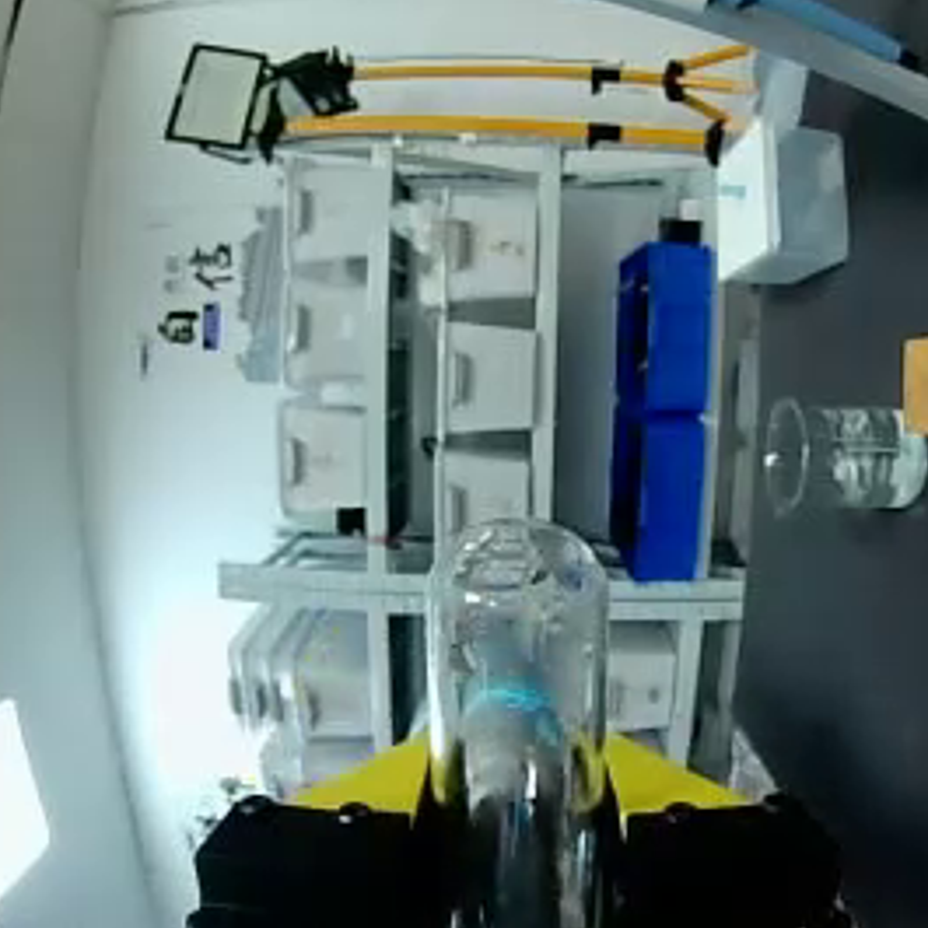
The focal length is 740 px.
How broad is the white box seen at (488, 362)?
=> 0.22 m
